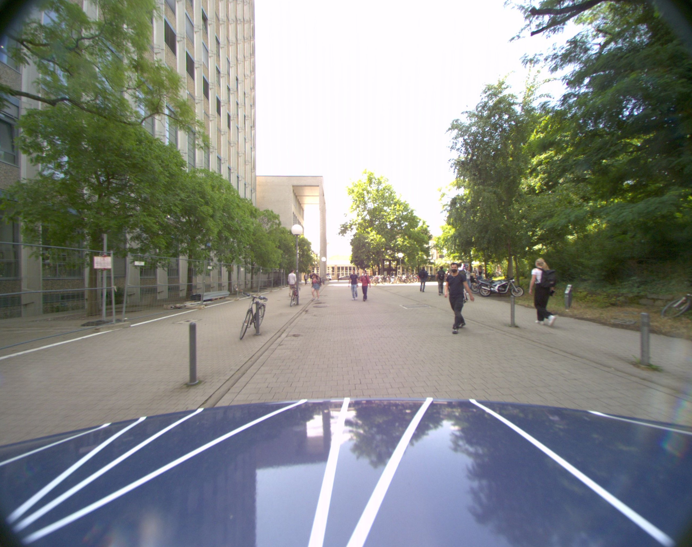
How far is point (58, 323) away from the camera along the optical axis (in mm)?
8066

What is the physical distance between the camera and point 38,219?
6.56 metres

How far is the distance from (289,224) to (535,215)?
37.4 m

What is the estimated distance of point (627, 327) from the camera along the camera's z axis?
614 cm

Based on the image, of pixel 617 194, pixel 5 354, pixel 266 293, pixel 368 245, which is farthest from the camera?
pixel 368 245

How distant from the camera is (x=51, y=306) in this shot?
1202 cm

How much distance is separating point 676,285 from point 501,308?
14.3 ft

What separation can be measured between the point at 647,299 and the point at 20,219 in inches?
679

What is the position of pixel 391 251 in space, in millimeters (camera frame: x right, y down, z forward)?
(9362, -4519, 50654)

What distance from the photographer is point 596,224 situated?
6.66 metres

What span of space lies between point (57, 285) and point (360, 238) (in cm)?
3287

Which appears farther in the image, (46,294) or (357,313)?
(46,294)

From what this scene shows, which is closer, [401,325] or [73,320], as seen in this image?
[401,325]

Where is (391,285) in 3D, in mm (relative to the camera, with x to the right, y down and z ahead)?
(5081, 1396, 27175)

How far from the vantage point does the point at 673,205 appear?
18.2 ft

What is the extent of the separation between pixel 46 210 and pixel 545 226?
15961 mm

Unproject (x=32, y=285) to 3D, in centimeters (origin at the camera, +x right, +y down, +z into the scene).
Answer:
(-1401, 53, 1101)

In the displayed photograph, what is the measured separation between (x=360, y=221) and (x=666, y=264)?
35058 millimetres

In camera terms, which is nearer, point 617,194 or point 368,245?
point 617,194

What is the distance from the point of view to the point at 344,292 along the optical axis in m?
20.9

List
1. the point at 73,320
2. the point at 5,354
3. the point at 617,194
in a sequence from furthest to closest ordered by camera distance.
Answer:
1. the point at 73,320
2. the point at 617,194
3. the point at 5,354

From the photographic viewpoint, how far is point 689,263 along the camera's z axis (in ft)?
24.0

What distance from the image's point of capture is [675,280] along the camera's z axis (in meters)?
6.97
